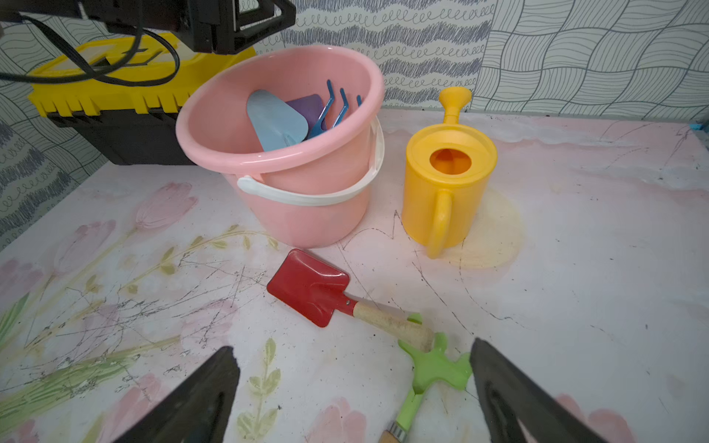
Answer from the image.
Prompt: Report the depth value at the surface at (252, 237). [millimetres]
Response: 386

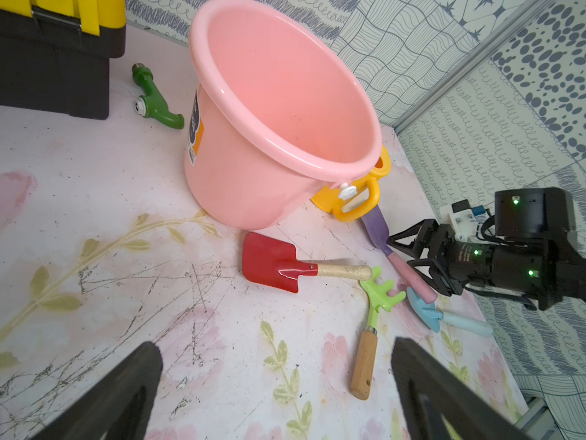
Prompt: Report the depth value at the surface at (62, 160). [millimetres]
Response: 258

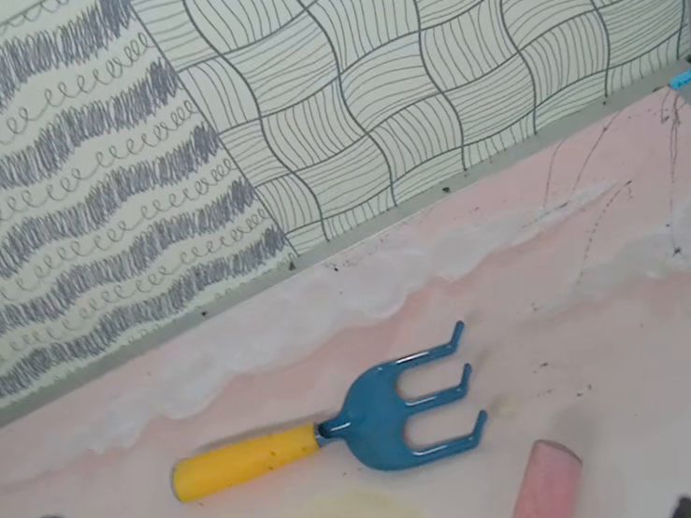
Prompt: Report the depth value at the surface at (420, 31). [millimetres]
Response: 463

